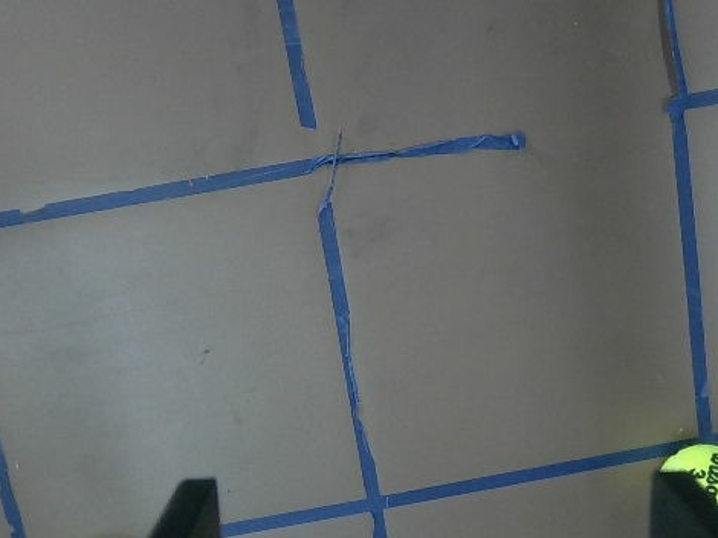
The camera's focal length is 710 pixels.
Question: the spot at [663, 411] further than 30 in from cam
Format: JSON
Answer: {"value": false}

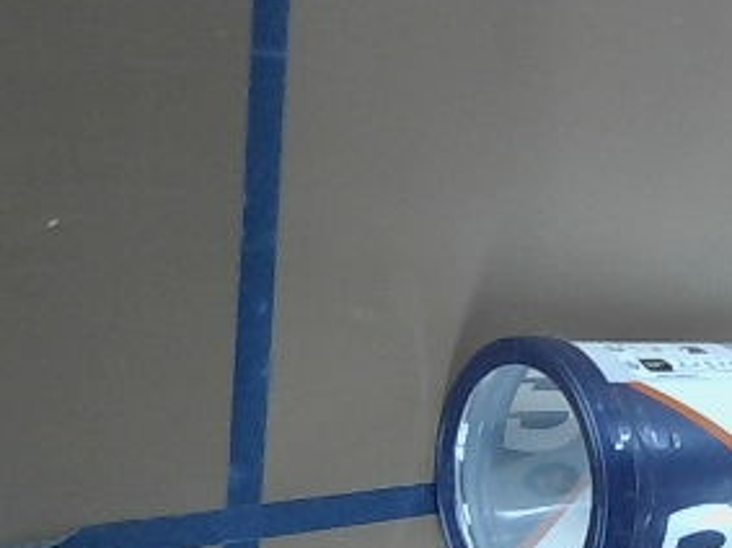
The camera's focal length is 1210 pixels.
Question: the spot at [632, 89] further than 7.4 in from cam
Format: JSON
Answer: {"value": true}

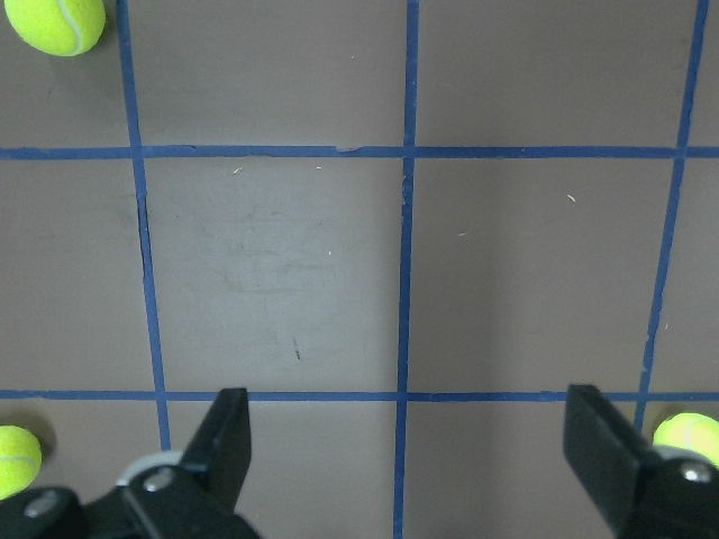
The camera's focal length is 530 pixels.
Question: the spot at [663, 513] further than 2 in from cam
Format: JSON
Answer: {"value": true}

